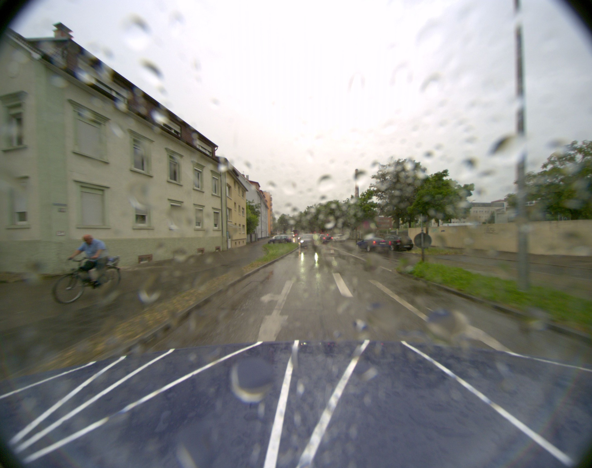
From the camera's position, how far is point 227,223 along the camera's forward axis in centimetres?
2199

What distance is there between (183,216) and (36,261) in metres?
8.05

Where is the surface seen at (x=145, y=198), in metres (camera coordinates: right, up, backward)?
(-9.42, 2.35, -12.91)

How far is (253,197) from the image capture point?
51.3m

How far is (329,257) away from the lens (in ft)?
44.4

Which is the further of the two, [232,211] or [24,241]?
[232,211]

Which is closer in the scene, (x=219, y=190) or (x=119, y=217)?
(x=119, y=217)

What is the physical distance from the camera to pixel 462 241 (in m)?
16.9

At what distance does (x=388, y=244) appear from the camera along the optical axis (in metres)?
15.7

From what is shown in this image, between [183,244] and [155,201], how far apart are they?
3733 millimetres

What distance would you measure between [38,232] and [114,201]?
3.11 metres

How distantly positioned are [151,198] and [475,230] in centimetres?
2302

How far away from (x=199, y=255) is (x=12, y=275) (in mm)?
9595

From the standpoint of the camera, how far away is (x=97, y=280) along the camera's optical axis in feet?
18.4

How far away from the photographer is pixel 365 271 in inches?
344

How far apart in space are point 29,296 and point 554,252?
2273 cm

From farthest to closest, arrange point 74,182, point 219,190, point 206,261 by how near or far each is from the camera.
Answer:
point 219,190
point 206,261
point 74,182

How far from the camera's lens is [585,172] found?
11040mm

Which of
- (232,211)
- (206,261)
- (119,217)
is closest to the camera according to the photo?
(119,217)

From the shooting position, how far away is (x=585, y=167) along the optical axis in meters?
11.5

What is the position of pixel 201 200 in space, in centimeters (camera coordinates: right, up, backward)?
(-834, 311, -1818)

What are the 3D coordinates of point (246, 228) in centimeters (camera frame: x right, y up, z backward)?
(-817, 120, -3331)

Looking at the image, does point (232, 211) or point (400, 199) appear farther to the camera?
point (400, 199)
